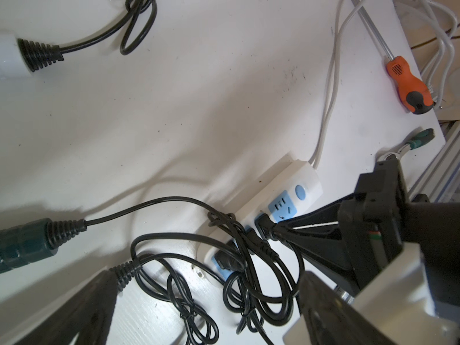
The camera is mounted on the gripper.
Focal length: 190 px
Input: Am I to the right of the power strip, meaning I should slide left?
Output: No
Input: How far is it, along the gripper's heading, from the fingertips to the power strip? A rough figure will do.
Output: 15 centimetres
